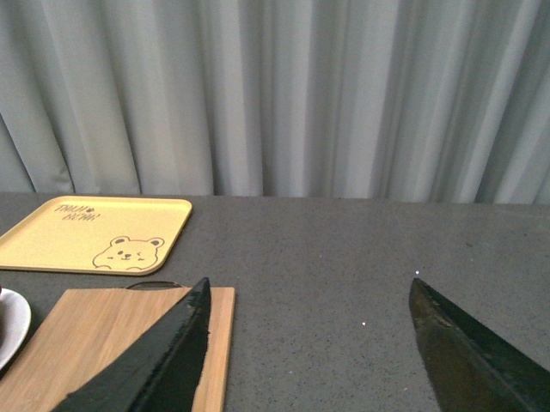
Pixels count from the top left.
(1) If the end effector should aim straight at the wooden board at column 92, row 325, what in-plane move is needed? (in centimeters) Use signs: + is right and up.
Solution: (-24.2, -27.4)
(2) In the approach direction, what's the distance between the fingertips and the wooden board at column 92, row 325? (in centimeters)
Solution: 22.4
